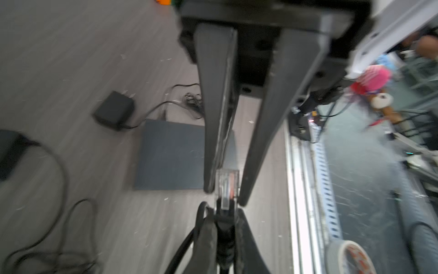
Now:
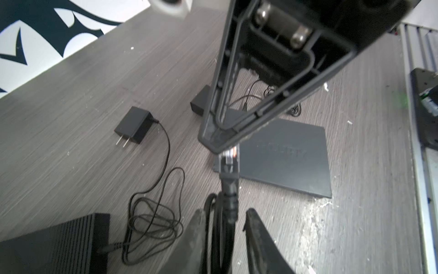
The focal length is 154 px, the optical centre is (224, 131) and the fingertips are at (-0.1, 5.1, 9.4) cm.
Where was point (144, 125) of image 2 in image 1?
[12, 153]
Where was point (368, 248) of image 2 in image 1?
[262, 213]
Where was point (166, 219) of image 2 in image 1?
[75, 265]
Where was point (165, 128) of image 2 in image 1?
[54, 150]
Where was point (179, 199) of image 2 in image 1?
[91, 236]
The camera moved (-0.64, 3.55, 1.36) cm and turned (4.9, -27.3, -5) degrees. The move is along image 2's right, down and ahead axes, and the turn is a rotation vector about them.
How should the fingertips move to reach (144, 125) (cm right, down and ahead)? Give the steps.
Same point in image 1: (12, 153)
Lens distortion: small, but non-square pixels can throw off triangulation
Estimated depth ≈ 25.4 cm
Right of the camera ≈ -13.2 cm
Down from the camera ≈ -0.8 cm
From the fingertips = (right, down, depth) - fingertips = (-13.2, -0.8, 25.4) - (-0.1, 5.1, 9.4) = (-13.1, -5.9, 16.0) cm
Would closing now pinch that exact spot? no
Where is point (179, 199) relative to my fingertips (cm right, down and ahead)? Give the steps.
Same point in image 1: (91, 236)
Lens distortion: small, but non-square pixels can throw off triangulation
Estimated depth ≈ 20.6 cm
Right of the camera ≈ -6.0 cm
Down from the camera ≈ 8.6 cm
From the fingertips = (right, down, depth) - fingertips = (-6.0, 8.6, 20.6) - (-0.1, 5.1, 9.4) = (-5.9, 3.5, 11.2) cm
Would closing now pinch that exact spot? no
